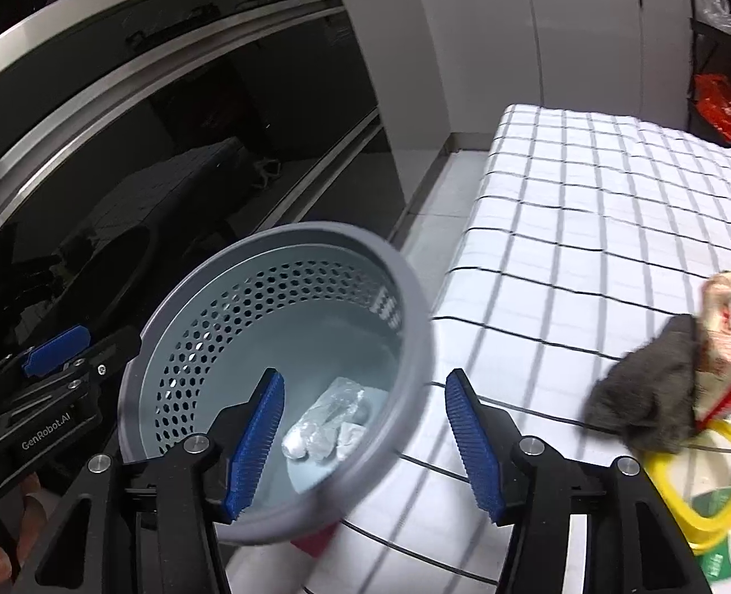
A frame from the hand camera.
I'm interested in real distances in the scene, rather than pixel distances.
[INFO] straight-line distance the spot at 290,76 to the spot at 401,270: 42.4 centimetres
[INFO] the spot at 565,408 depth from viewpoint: 16.3 centimetres
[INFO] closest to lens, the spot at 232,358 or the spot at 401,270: the spot at 401,270
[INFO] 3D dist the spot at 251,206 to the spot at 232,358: 21.8 centimetres
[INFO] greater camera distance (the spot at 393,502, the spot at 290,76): the spot at 290,76
